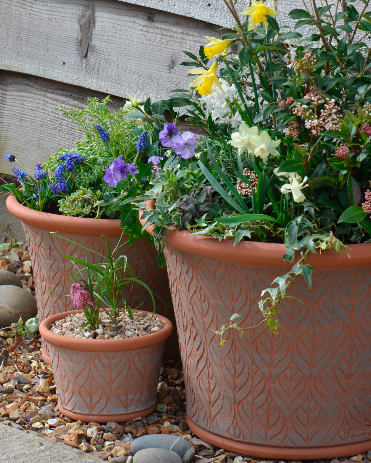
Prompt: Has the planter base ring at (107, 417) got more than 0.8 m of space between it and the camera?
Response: Yes

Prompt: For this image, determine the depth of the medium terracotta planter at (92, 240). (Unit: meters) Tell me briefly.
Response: 1.48 m from the camera.

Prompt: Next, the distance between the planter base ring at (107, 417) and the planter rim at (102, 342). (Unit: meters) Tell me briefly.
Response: Estimated: 0.15 m.

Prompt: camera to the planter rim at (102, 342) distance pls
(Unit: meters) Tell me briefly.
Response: It's roughly 1.31 m from the lens.

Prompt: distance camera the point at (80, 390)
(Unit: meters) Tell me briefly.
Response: The point at (80, 390) sits about 1.35 m away.

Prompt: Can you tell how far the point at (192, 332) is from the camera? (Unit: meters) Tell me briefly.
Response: Approximately 1.28 m.

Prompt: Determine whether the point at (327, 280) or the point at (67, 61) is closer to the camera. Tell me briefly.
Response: Should be the point at (327, 280).

